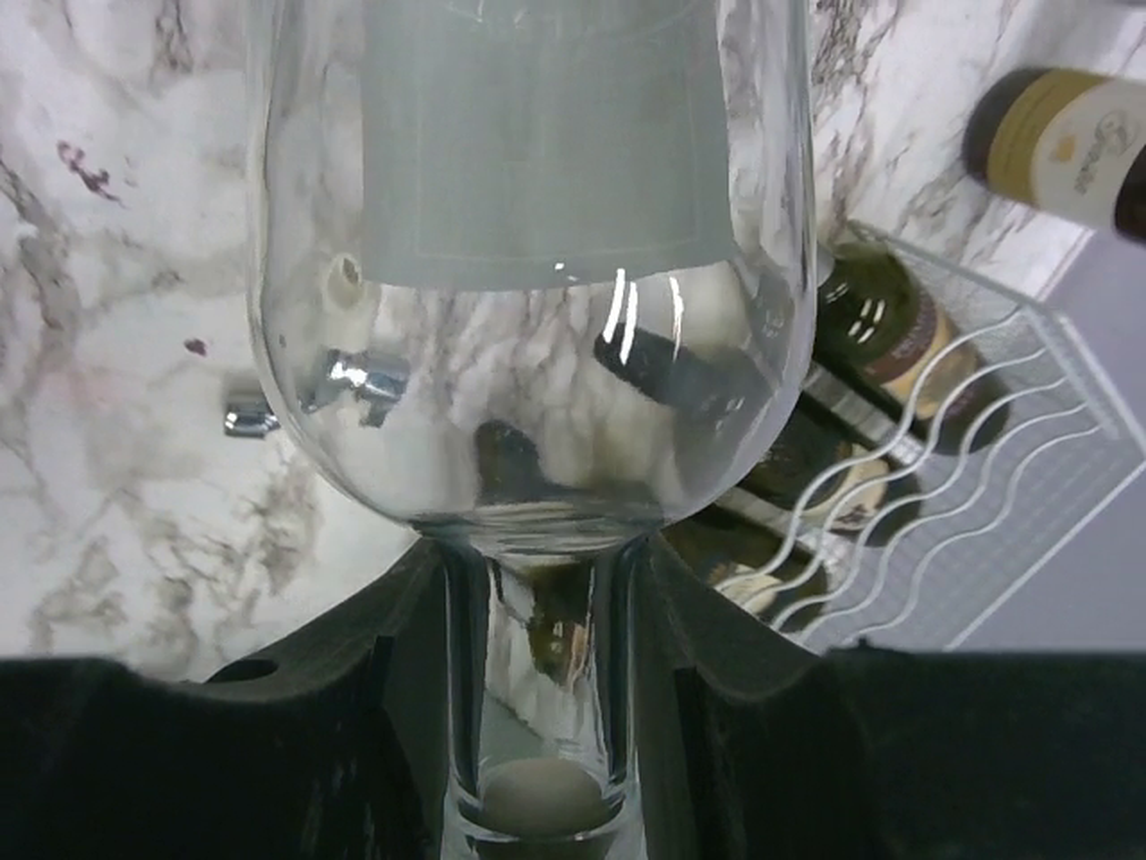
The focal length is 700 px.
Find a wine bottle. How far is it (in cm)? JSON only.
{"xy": [1057, 135], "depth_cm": 37.9}
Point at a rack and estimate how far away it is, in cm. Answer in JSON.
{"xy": [1005, 502], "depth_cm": 47.8}
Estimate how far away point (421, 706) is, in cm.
9.5
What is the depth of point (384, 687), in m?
0.077
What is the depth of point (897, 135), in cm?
41.3
